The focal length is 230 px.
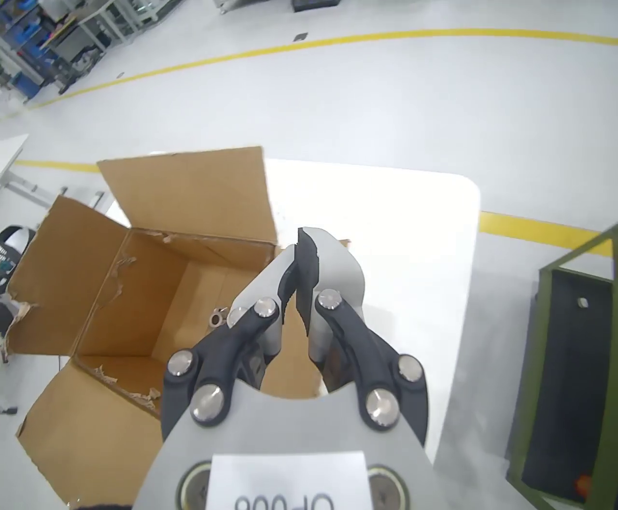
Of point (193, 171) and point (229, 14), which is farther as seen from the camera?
point (229, 14)

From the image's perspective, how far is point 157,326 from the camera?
18.42 inches

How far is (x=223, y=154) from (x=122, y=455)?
352mm

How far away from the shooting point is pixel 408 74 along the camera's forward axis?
55.72 inches

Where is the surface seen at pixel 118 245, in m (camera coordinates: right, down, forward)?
(-0.310, 0.004, 0.381)

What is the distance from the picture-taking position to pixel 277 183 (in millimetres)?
554

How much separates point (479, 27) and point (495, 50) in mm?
300

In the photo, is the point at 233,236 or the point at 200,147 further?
the point at 200,147

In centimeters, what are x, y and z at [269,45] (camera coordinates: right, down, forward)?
(-29.0, -178.2, 201.4)

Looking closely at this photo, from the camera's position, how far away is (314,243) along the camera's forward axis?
0.113 metres

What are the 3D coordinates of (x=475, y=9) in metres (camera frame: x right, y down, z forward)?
(1.282, -1.720, 1.498)

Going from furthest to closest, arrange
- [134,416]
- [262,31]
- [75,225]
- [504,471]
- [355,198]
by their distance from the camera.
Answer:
1. [262,31]
2. [504,471]
3. [355,198]
4. [75,225]
5. [134,416]

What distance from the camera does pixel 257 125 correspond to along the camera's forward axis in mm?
1623

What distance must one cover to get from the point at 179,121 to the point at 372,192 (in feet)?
6.882

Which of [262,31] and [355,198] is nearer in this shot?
[355,198]

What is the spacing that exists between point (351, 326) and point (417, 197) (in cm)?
42.8

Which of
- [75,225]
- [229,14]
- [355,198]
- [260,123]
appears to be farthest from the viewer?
[229,14]

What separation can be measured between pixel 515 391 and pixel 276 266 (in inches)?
42.20

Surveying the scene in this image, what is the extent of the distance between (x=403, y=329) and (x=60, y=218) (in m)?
0.534

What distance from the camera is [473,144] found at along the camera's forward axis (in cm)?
111.3

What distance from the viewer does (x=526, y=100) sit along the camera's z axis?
1120 mm

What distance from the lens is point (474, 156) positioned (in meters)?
1.087

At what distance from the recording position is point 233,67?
2.029 meters
